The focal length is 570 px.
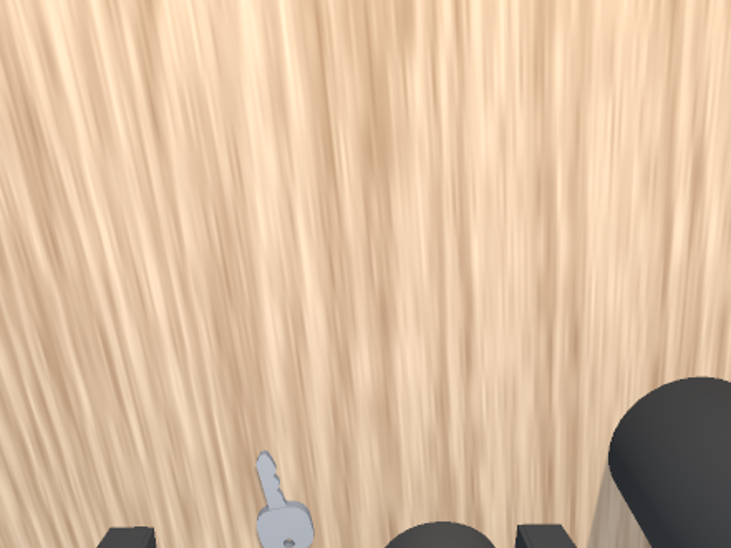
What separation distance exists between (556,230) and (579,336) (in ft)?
0.117

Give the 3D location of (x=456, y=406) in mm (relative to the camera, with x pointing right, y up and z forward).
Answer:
(30, -43, 186)

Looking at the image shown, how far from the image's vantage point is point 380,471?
0.626ft

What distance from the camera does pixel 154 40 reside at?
15.1 cm

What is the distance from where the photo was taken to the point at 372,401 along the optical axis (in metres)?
0.184

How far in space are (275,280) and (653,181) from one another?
0.113m

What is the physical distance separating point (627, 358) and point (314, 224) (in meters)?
0.108

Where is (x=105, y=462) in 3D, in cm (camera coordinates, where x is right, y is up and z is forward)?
(-8.6, -6.3, 18.3)

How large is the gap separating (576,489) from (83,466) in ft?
0.549

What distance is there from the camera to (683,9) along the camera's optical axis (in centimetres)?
15.9

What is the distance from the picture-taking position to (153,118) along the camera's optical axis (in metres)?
0.156

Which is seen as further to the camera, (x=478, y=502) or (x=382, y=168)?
(x=478, y=502)

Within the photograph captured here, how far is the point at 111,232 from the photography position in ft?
0.537

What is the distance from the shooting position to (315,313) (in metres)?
0.174

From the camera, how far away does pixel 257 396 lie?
18.0 centimetres

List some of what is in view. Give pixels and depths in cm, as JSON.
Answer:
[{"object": "key", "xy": [280, 514], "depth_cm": 18.9}]

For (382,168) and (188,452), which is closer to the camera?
(382,168)
